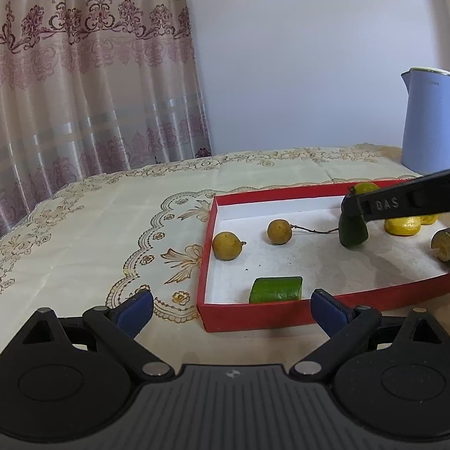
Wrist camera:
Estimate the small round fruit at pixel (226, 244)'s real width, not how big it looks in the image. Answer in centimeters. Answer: 3.0 centimeters
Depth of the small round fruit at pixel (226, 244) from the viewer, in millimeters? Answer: 258 millimeters
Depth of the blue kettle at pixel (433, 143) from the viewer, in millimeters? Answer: 389 millimeters
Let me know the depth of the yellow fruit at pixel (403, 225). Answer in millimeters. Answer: 258 millimeters
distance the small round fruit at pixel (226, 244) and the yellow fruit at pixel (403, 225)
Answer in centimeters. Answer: 20.7 centimeters
